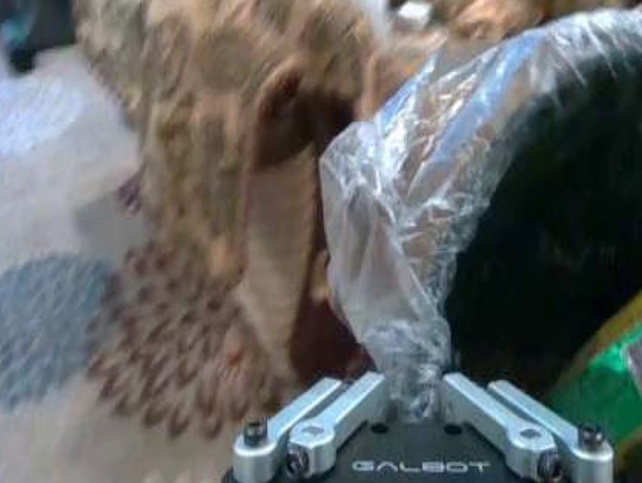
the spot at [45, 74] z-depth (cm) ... 179.8
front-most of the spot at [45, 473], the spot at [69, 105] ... spot at [45, 473]
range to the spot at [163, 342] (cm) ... 118.9
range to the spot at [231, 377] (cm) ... 112.9
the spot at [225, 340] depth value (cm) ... 119.0
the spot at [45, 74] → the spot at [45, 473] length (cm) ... 116.0
